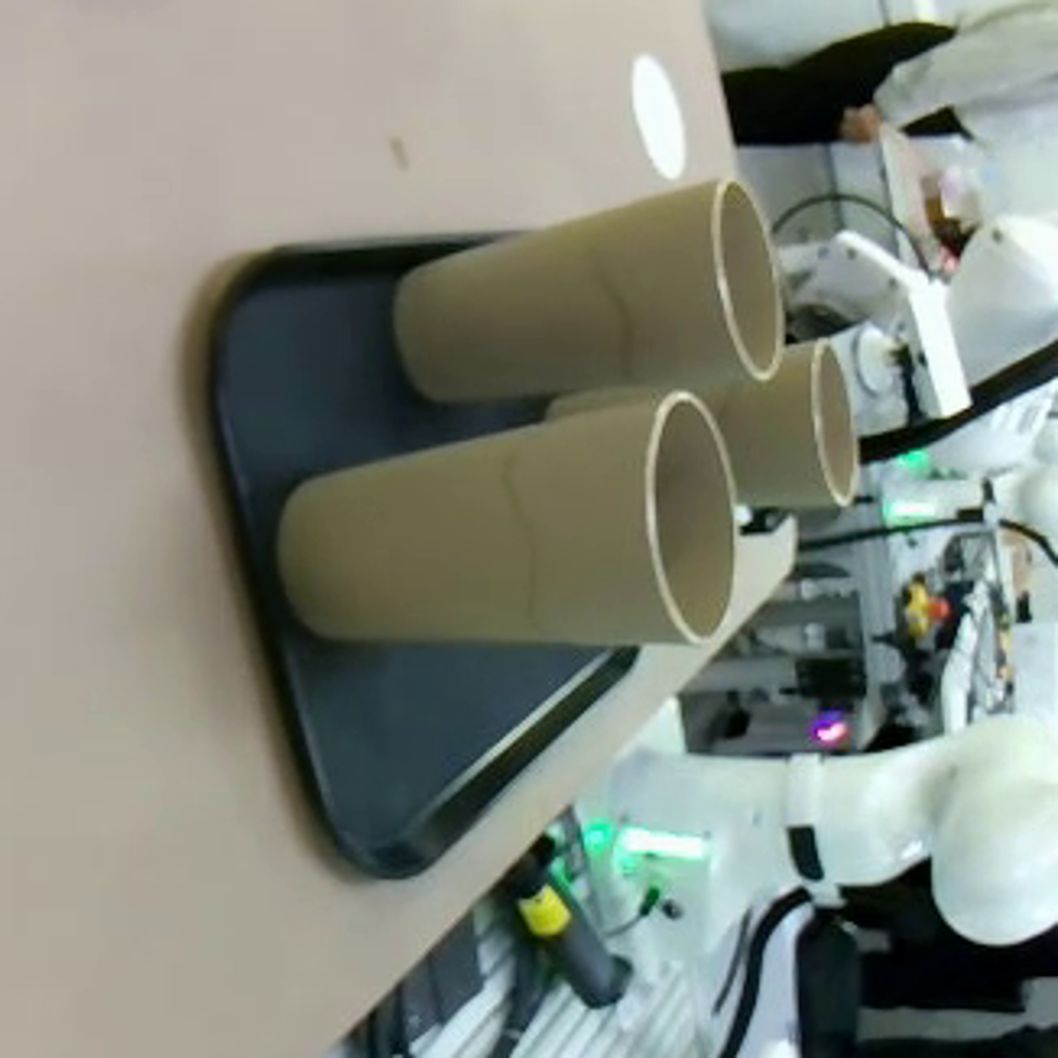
Could a parallel gripper set to 40 mm close around the cup at pixel (650, 293)? Yes or no?
No
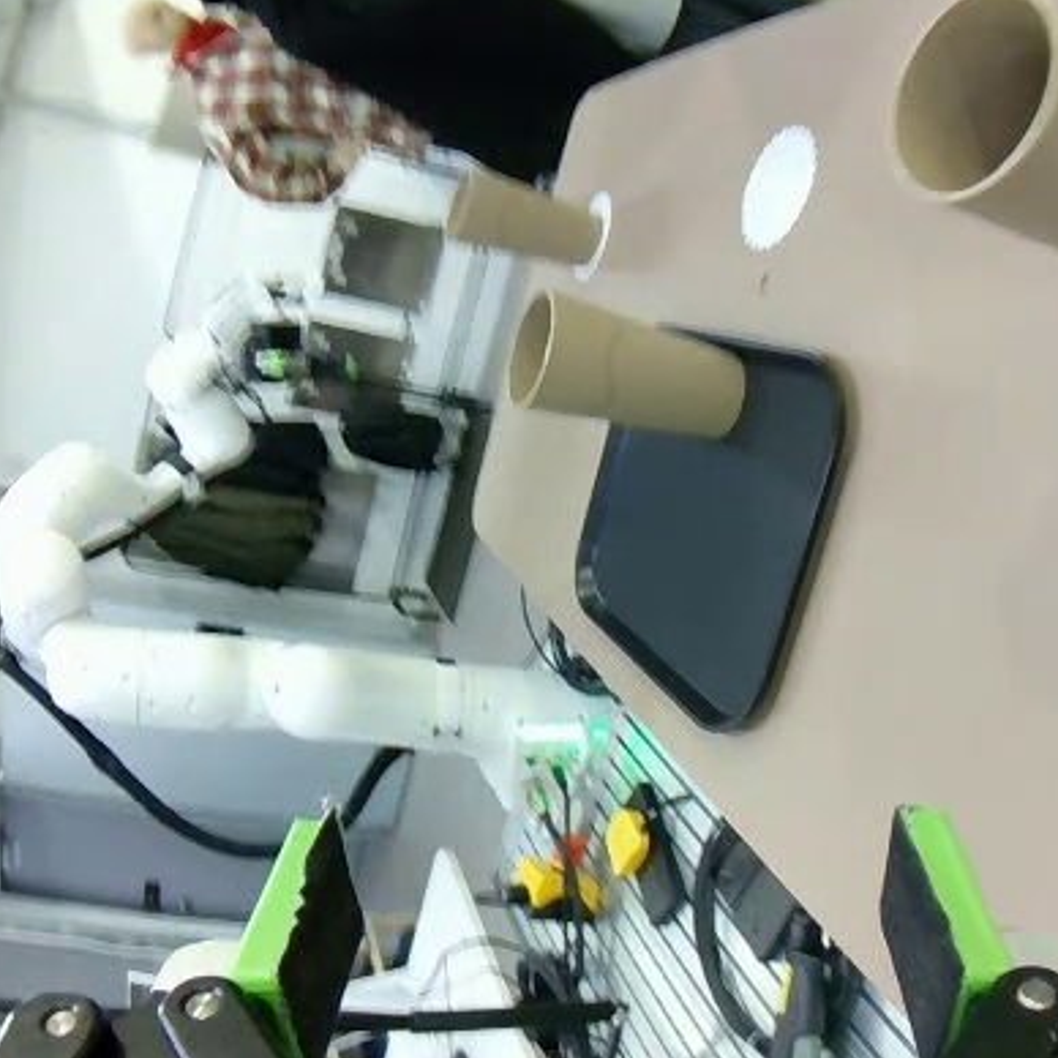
Could a parallel gripper set to 49 mm close around the placed cup at pixel (584, 361)? Yes or no?
No
